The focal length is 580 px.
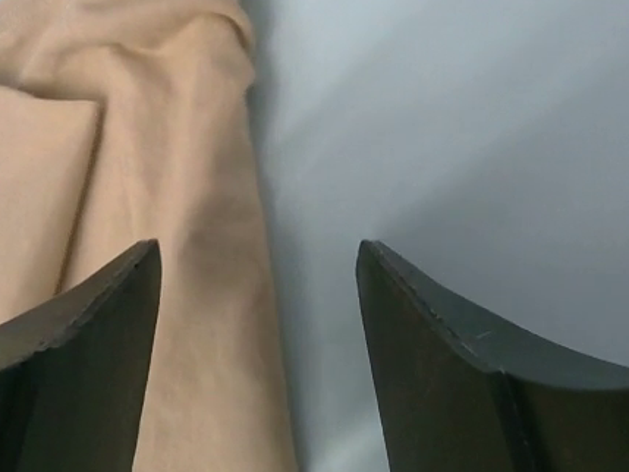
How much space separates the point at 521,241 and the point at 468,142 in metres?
0.032

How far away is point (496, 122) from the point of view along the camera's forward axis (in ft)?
0.512

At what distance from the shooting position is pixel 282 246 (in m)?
0.179

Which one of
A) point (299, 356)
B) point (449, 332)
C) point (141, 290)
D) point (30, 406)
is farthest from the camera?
point (299, 356)

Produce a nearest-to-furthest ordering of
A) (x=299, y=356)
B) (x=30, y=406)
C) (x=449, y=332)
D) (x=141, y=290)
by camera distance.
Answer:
(x=30, y=406)
(x=449, y=332)
(x=141, y=290)
(x=299, y=356)

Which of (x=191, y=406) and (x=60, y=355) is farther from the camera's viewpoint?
(x=191, y=406)

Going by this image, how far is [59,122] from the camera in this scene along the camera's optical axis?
205 mm

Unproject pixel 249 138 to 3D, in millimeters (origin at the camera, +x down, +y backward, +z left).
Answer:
(-34, -188, 23)

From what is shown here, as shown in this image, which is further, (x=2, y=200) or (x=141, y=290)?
(x=2, y=200)

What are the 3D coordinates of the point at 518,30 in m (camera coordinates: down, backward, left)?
(-0.061, -0.157, -0.060)

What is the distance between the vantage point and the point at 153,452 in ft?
0.580

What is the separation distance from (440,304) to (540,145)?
6.9 centimetres

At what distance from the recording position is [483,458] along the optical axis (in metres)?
0.078

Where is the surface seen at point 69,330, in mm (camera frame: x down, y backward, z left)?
(16, -85, 41)

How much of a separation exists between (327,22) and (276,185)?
0.200 feet

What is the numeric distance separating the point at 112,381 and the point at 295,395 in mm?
77

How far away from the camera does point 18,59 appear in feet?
0.755

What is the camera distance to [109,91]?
19.6 centimetres

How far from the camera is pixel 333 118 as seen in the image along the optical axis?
0.586ft

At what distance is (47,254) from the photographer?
205 mm

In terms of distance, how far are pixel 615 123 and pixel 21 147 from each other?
216 millimetres

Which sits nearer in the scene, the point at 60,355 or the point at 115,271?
the point at 60,355

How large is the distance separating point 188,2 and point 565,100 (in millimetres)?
125
